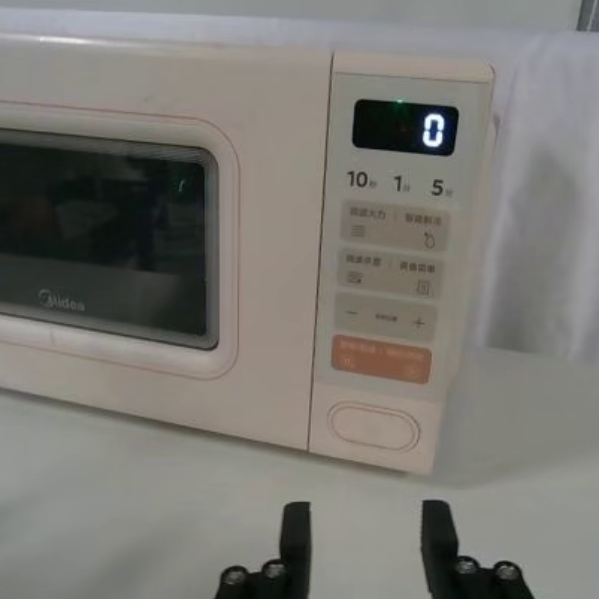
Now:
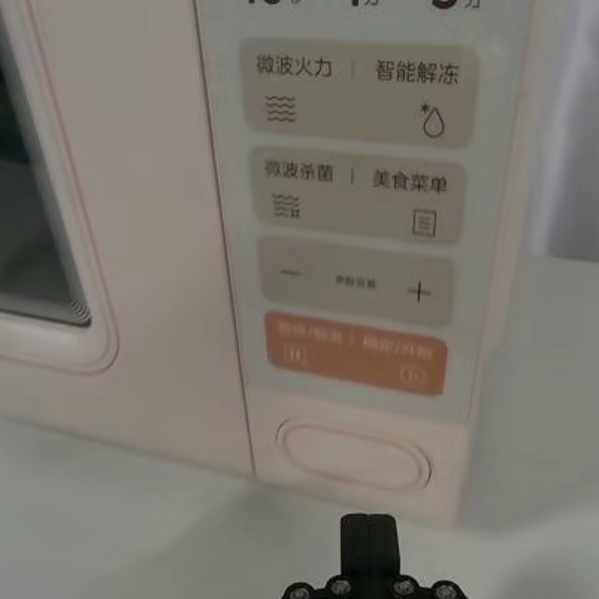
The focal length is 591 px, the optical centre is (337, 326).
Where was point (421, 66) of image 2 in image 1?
[425, 217]
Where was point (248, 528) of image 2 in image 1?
[302, 481]
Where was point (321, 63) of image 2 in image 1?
[380, 212]
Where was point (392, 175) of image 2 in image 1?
[409, 264]
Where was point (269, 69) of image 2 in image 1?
[356, 213]
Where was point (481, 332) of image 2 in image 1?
[449, 345]
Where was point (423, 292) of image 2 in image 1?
[421, 322]
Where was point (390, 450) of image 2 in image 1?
[396, 421]
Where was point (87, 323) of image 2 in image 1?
[214, 347]
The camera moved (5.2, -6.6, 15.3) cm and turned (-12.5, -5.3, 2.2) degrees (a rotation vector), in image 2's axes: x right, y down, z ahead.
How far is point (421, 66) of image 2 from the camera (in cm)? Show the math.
Same point in image 1: (425, 217)
Lens distortion: small
With the camera's turn undone = (425, 217) rotated by (12.5, 5.3, -2.2) degrees = (483, 67)
Shift in x = 483 − 421 = 62 px
Pixels from centre = 483 − 337 = 146 px
Depth = (focal length × move right − pixels from centre × move ahead) / shift = (591 × 5.2 − 146 × 15.3) / 62 = (3073.2 − 2233.8) / 62 = 839.4 / 62 = 13.5 cm
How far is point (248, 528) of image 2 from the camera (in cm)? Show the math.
Same point in image 1: (302, 481)
Lens distortion: small
With the camera's turn undone = (302, 481) rotated by (12.5, 5.3, -2.2) degrees = (361, 349)
Shift in y = 349 − 528 = -179 px
Pixels from centre = 349 − 326 = 23 px
Depth = (focal length × move down − pixels from centre × move ahead) / shift = (591 × (-6.6) − 23 × 15.3) / (-179) = (-3900.6 − 351.9) / (-179) = -4252.5 / (-179) = 23.8 cm
